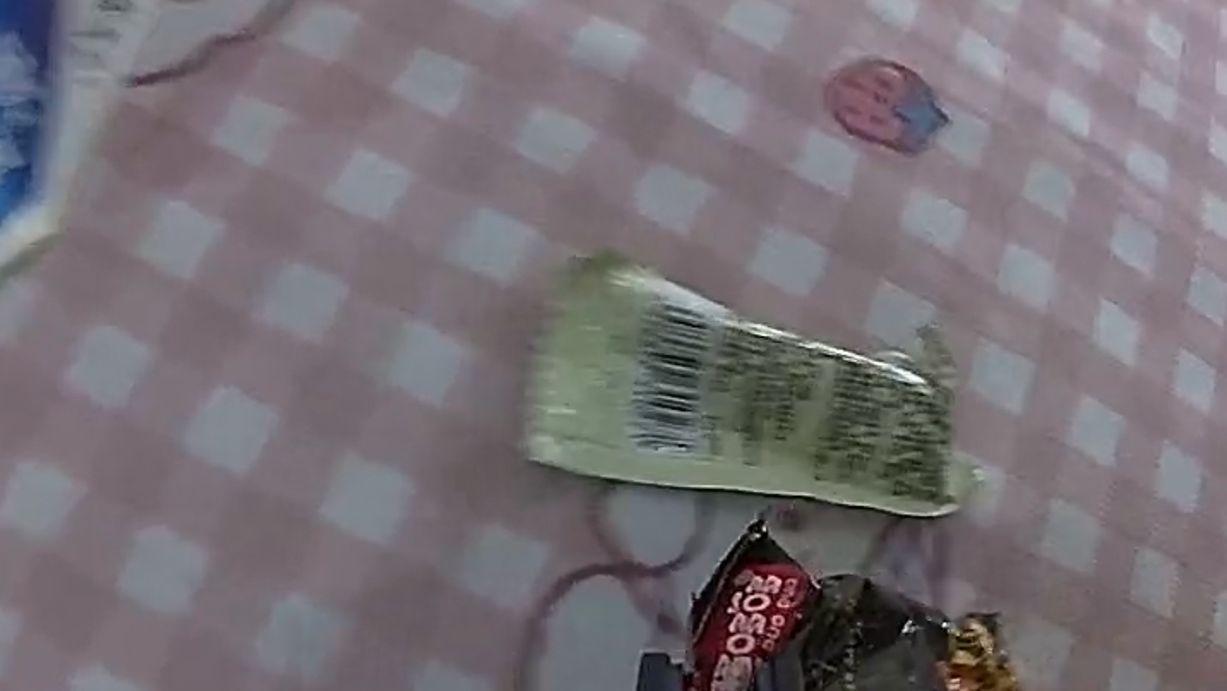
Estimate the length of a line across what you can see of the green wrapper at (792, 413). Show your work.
Physical size ≈ 7.9 cm
Edges: (534, 351), (955, 453)
Size in pixels = √((955 - 534)² + (453 - 351)²) = 433 px
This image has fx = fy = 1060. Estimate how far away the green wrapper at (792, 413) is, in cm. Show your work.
Depth = focal length · physical size / size in pixels = 1060 · 7.9 / 433 = 19.3 cm
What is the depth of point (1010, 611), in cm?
19.1
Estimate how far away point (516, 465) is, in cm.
16.8
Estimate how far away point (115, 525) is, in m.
0.144
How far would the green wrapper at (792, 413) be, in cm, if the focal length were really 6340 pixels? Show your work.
Depth = focal length · physical size / size in pixels = 6340 · 7.9 / 433 = 115.7 cm
